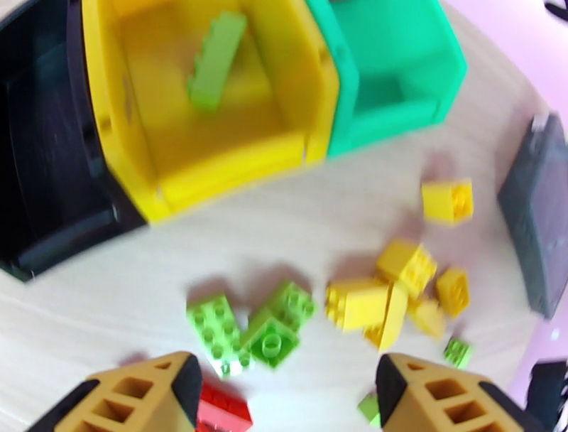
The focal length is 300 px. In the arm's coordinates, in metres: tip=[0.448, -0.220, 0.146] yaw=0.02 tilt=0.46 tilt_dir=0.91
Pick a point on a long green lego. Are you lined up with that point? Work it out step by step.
Long green lego: at (216, 60)
Going straight down, the gripper lands at: (232, 264)
Gap right in the image ≈ -0.016 m
Gap up in the image ≈ 0.138 m
Image right, in the arm's axes = (cos(yaw), sin(yaw)) = (cos(0.02), sin(0.02)) = (1.000, 0.020)
Image up, in the arm's axes = (-sin(yaw), cos(yaw)) = (-0.020, 1.000)
Move = gap right × image right + gap up × image up = -0.016 × (1.000, 0.020) + 0.138 × (-0.020, 1.000) = (-0.019, 0.138) m
Target = tip + move = (0.448, -0.220) + (-0.019, 0.138) = (0.429, -0.082) m
Distance to move = √((-0.019)² + 0.138²) = 0.139 m
Lined up (within 0.02 m)? 0.139 ≥ 0.02, so no
